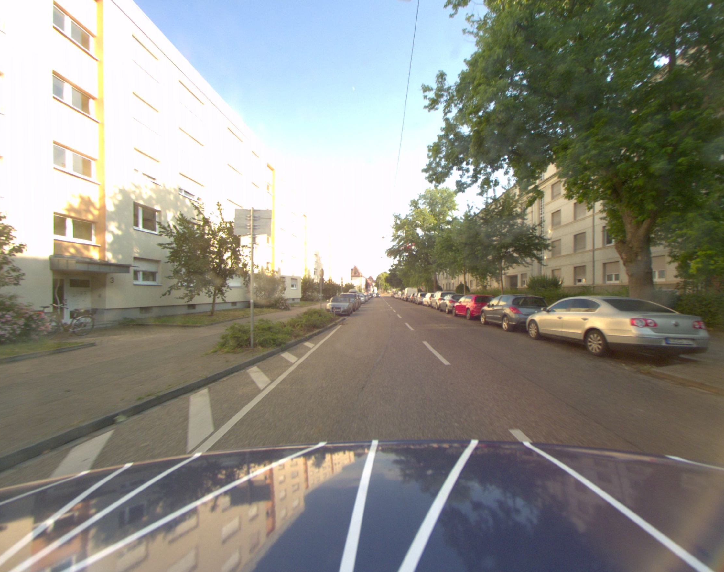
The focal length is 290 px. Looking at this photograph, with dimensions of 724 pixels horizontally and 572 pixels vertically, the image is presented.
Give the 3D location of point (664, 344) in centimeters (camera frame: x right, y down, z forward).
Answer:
(595, 116, 548)

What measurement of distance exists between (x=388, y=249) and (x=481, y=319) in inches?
1559

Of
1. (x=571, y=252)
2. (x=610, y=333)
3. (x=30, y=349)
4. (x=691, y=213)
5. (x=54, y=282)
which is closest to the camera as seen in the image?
(x=610, y=333)

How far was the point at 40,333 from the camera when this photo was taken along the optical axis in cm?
869

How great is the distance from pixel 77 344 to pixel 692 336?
16012 mm

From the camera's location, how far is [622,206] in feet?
33.0

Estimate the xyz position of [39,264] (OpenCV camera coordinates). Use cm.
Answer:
(-1176, -78, 1139)

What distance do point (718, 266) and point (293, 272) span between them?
34.7 m

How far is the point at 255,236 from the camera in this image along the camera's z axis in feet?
27.2

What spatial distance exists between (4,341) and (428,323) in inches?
580

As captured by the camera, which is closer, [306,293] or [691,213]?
[691,213]

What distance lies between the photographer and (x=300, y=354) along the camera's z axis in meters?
8.49

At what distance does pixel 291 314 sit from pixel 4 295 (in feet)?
43.9

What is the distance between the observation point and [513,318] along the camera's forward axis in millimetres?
10847

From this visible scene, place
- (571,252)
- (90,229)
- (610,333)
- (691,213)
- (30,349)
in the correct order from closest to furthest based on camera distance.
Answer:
(610,333) < (30,349) < (691,213) < (90,229) < (571,252)

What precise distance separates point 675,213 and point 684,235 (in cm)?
79

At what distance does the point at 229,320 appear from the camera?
54.7 ft

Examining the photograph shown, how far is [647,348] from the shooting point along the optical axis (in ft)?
18.2

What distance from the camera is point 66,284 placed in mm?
12900

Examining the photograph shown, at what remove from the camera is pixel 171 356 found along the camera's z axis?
7.95m

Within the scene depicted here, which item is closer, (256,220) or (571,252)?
(256,220)

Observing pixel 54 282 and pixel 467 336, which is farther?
pixel 54 282

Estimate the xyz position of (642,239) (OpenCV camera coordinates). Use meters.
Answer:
(10.43, -1.73, 10.49)
